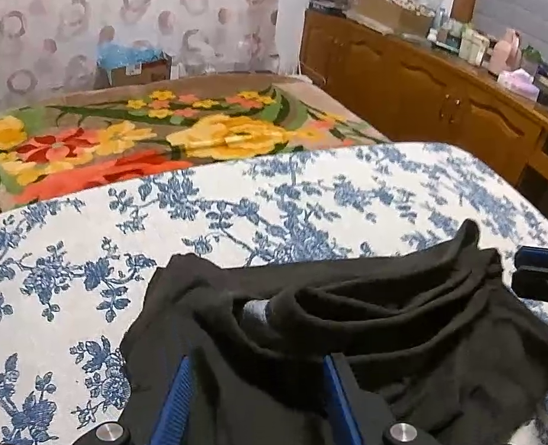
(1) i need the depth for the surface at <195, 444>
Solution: approx. 4.5 in
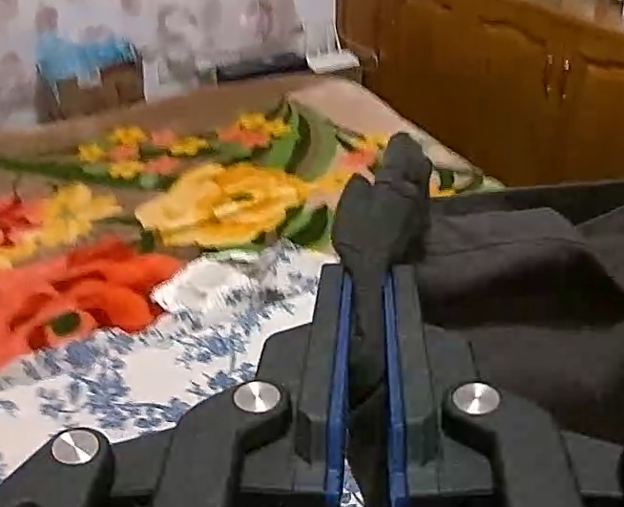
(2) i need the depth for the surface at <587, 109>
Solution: approx. 52.9 in
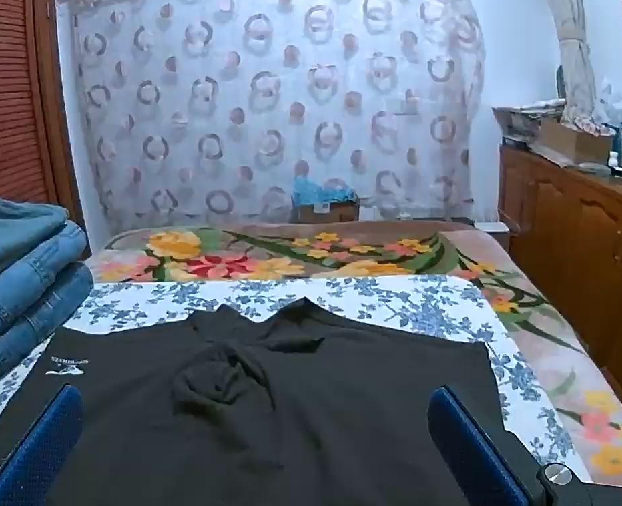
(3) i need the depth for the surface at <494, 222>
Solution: approx. 83.4 in
